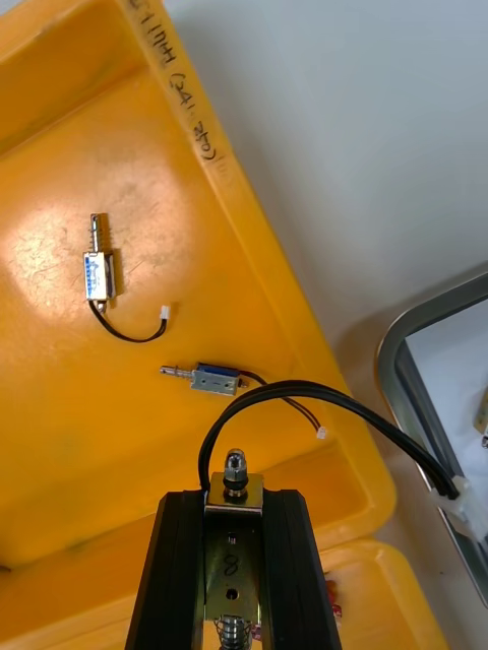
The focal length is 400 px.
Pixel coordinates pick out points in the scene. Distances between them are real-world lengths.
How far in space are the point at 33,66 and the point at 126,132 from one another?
0.200 ft

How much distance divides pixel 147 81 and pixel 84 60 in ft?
0.135

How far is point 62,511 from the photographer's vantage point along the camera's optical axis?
0.312 meters

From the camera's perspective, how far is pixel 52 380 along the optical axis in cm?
28.3

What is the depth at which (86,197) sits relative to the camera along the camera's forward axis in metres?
0.250

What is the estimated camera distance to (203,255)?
254mm

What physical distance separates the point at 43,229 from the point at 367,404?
0.246m

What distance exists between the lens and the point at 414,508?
29.4cm

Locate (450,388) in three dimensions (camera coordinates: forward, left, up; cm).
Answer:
(26.4, -14.4, -4.9)

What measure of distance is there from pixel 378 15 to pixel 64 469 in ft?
1.185

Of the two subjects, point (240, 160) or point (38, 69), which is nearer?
point (38, 69)

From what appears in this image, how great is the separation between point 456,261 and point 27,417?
1.028 feet

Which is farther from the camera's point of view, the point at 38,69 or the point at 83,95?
the point at 83,95

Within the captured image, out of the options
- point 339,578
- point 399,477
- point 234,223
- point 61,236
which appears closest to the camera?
point 234,223

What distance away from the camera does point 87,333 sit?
27.2cm

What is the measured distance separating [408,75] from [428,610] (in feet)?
1.019

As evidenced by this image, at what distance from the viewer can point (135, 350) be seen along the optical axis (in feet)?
0.895

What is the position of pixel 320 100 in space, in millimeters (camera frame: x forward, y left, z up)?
(229, -50, 125)

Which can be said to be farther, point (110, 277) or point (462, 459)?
point (462, 459)

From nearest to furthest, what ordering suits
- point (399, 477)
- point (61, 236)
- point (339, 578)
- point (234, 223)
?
point (234, 223) → point (61, 236) → point (399, 477) → point (339, 578)

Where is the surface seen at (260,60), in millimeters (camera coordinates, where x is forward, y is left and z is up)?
(227, -15, 146)

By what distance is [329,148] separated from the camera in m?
0.236

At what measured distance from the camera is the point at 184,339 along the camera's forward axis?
0.268 meters
